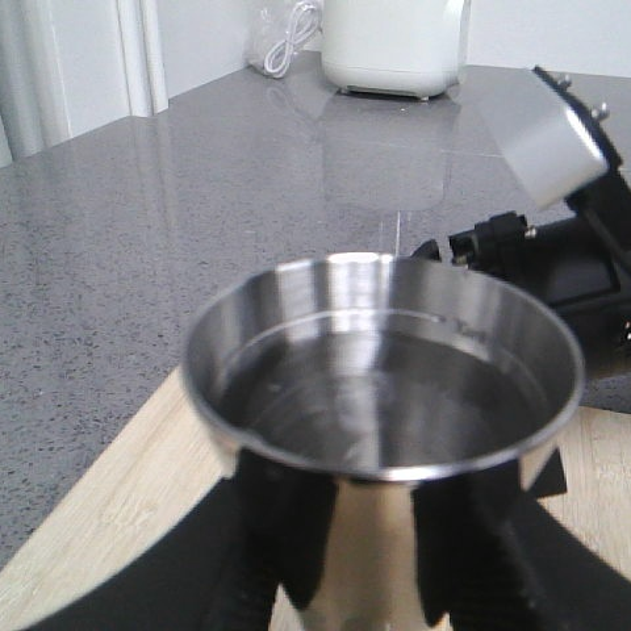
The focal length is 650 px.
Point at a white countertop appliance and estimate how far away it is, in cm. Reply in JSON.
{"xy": [393, 45], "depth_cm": 89.7}
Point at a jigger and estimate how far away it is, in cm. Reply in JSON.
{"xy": [380, 396], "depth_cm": 9.9}
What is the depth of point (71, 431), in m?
0.303
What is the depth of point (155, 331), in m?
0.381
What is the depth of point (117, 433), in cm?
30.3
